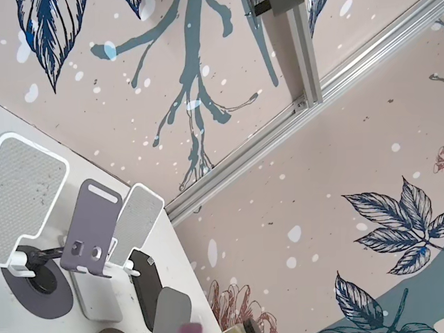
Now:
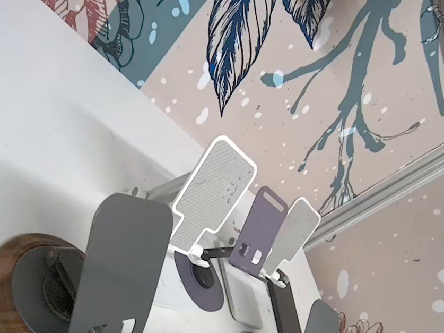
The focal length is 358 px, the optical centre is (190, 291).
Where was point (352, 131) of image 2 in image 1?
[198, 104]
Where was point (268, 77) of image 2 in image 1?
[98, 49]
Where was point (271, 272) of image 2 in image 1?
[122, 262]
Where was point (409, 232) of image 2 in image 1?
[262, 198]
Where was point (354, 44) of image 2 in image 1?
[181, 15]
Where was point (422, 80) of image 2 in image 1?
[252, 52]
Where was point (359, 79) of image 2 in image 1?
[194, 51]
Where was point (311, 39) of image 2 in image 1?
[136, 8]
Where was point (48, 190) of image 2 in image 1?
out of view
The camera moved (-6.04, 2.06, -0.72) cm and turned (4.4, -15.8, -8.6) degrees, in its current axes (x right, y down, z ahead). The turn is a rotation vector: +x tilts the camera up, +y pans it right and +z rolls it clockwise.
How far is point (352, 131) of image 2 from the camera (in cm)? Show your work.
Match in image 1: (198, 104)
Lens distortion: small, but non-square pixels can throw off triangulation
Depth ≈ 70.2 cm
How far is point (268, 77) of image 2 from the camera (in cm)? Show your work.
Match in image 1: (98, 49)
Lens distortion: small, but non-square pixels can throw off triangulation
Depth ≈ 57.8 cm
